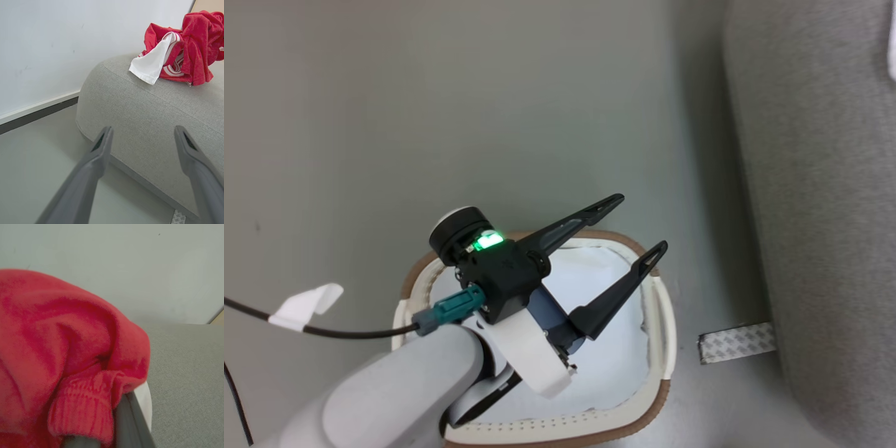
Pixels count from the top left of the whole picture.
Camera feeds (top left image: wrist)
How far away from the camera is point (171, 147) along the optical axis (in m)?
0.321

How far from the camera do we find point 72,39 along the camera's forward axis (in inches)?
22.83

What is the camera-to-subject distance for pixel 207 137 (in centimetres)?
28.8

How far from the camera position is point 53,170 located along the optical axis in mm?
491

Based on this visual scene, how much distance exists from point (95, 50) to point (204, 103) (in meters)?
0.533

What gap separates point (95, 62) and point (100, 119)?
16.27 inches

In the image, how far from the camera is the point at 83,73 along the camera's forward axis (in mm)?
714

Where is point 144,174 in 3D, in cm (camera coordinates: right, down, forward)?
(8.6, 16.9, 39.7)

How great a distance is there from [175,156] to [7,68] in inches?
19.87

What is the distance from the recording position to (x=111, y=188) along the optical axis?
1.562 ft

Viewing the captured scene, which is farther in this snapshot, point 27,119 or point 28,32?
point 27,119

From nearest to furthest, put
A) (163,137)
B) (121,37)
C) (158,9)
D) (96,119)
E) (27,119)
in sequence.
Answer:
1. (163,137)
2. (96,119)
3. (27,119)
4. (121,37)
5. (158,9)

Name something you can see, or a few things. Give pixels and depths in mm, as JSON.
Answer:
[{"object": "seat", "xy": [189, 124], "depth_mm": 305}]

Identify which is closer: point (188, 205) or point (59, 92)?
point (188, 205)

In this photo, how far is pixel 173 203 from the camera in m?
0.393

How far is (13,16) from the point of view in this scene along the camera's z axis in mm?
415

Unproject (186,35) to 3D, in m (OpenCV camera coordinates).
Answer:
(0.162, -0.169, 0.313)

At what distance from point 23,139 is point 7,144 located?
4.7cm
